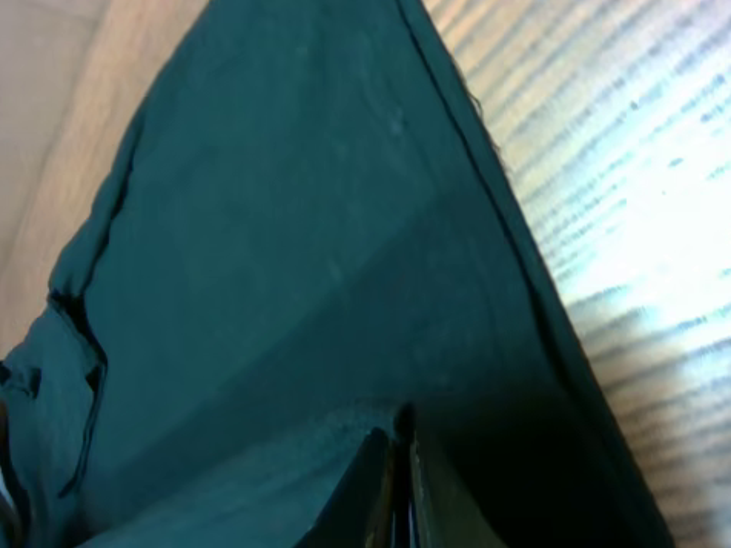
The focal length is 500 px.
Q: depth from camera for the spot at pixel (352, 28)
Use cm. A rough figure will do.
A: Close to 22cm.
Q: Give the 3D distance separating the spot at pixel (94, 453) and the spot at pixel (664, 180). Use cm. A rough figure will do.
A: Estimated: 47cm.
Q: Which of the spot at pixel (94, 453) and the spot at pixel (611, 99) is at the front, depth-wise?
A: Looks like the spot at pixel (611, 99).
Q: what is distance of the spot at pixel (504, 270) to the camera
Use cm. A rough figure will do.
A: 17cm.
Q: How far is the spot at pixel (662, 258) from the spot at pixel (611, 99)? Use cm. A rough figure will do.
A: It's about 5cm.
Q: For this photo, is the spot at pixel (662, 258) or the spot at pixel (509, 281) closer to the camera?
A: the spot at pixel (662, 258)
